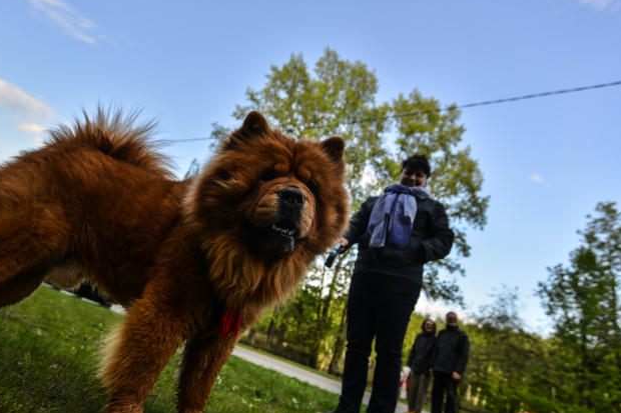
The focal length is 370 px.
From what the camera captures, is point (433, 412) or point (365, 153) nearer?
point (433, 412)

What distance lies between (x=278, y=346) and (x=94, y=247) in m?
25.6

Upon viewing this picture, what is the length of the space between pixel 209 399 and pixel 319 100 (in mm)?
17948

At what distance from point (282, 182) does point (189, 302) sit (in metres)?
0.96

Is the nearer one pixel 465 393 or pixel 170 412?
pixel 170 412

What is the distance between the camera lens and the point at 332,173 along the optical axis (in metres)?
2.88

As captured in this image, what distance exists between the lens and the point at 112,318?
10.5 metres

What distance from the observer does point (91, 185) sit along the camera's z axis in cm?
244

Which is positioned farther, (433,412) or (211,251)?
(433,412)

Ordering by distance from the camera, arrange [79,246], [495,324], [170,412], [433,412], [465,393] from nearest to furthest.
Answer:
[79,246] → [170,412] → [433,412] → [495,324] → [465,393]

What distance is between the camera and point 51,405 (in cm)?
201

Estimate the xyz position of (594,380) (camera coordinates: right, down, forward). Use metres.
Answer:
(12.28, 7.62, 17.23)

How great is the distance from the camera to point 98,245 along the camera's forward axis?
246cm

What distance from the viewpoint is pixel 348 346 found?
4669 mm

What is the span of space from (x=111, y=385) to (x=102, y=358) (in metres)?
0.25

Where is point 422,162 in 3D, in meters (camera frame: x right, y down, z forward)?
(1.46, -0.58, 5.16)

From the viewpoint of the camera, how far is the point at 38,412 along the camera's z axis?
70.0 inches

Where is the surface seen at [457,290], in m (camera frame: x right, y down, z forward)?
(7.66, 4.46, 20.36)

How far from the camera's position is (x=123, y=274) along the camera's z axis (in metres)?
2.46

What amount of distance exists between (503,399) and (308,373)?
55.8 ft

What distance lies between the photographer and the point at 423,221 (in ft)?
15.7

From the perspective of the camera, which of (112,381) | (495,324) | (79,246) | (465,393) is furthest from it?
(465,393)

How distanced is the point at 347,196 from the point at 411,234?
191 centimetres
